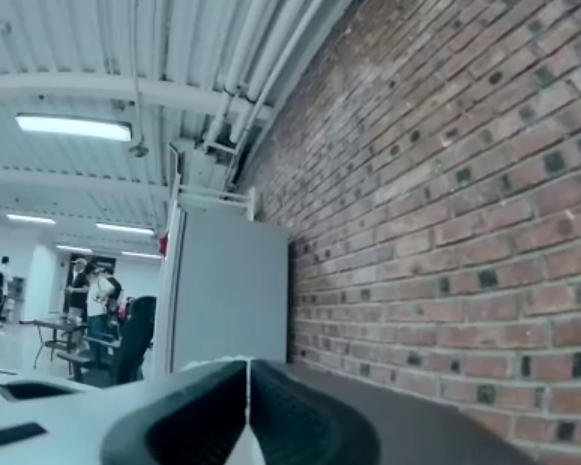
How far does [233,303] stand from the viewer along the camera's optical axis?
880 mm

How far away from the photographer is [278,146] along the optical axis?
1576 mm

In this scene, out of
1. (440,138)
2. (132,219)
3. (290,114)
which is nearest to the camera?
(440,138)

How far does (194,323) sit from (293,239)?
2.112 feet

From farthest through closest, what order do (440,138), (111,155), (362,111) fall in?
(111,155) → (362,111) → (440,138)

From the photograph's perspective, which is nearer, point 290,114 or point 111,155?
point 290,114

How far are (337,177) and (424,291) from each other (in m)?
0.565

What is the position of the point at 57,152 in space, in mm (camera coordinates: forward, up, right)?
(1944, 1121, -2958)

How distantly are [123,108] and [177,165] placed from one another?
2.668ft

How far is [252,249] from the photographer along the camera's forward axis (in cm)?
99.1

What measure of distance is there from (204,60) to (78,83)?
1091 mm

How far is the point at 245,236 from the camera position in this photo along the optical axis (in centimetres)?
99.1

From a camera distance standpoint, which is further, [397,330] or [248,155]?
[248,155]

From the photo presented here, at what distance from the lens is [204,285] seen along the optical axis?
0.844 metres

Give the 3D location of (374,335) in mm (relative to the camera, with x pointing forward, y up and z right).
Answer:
(636, -302, 258)

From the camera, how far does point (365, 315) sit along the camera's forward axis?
0.687 m

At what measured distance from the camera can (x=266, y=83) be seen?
136.3 cm

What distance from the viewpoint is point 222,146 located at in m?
1.935

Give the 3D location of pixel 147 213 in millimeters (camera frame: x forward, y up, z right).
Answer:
(3389, 348, -2418)

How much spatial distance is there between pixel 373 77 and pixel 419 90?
10.19 inches

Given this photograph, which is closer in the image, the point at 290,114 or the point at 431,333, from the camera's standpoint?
the point at 431,333

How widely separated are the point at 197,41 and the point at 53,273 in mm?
4998

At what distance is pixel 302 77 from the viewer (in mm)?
1370
